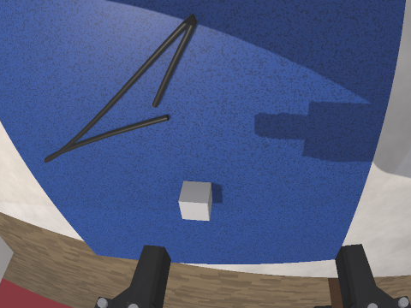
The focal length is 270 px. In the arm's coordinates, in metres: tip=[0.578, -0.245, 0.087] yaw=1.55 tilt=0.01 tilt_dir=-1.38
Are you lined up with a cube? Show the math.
Cube: at (195, 200)
Spot straight below the gripper: (253, 110)
Error right in the image ≈ -0.055 m
Error up in the image ≈ -0.083 m
Image right, in the arm's axes = (cos(yaw), sin(yaw)) = (cos(1.55), sin(1.55)) = (0.021, 1.000)
Image up, in the arm's axes = (-sin(yaw), cos(yaw)) = (-1.000, 0.021)
Move = error right · image right + error up · image up = -0.055 · (0.021, 1.000) + (-0.083) · (-1.000, 0.021) = (0.082, -0.057) m
Target = tip + move = (0.578, -0.245) + (0.082, -0.057) = (0.660, -0.302) m
Length of the move = √(0.082² + (-0.057)²) = 0.100 m
Lined up (within 0.02 m)? 0.100 ≥ 0.02, so no
